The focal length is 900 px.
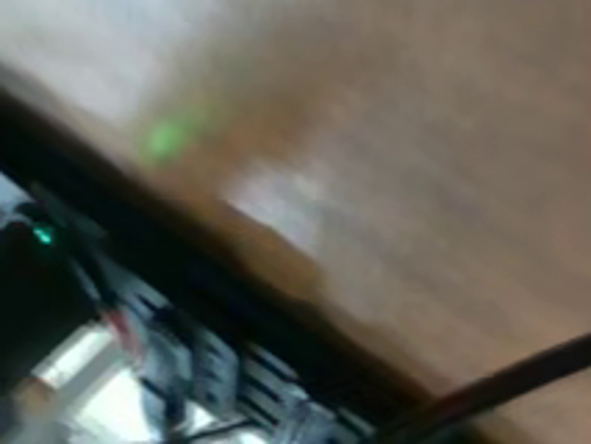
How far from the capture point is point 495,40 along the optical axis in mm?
226

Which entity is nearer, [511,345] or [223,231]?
[511,345]

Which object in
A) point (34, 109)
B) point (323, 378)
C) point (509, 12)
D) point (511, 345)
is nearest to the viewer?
point (509, 12)

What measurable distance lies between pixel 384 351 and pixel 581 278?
10.1 cm

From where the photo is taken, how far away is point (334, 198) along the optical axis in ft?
0.997

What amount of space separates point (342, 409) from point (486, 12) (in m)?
0.175

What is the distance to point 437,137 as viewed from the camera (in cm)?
25.8

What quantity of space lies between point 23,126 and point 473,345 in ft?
0.760

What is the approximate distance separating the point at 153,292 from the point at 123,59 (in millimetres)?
98

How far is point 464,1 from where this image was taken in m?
0.224

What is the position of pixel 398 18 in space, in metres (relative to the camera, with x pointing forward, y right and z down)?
(0.238, 0.026, -0.053)

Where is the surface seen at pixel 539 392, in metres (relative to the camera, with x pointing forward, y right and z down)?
(0.302, 0.074, 0.052)

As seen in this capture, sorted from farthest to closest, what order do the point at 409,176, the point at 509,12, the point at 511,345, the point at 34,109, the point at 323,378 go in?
the point at 34,109 > the point at 323,378 > the point at 511,345 > the point at 409,176 > the point at 509,12

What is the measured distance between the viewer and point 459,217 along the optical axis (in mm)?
273

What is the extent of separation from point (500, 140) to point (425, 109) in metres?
0.022

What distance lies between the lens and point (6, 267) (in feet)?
1.229

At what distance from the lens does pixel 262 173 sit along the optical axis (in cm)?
32.1

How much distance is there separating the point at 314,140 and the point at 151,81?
73mm

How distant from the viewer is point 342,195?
0.301 meters

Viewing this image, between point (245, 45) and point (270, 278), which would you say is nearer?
point (245, 45)

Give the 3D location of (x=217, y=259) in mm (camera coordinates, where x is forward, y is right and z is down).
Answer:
(380, -34, 15)

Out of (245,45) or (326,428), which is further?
(326,428)

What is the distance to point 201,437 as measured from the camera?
1.379ft
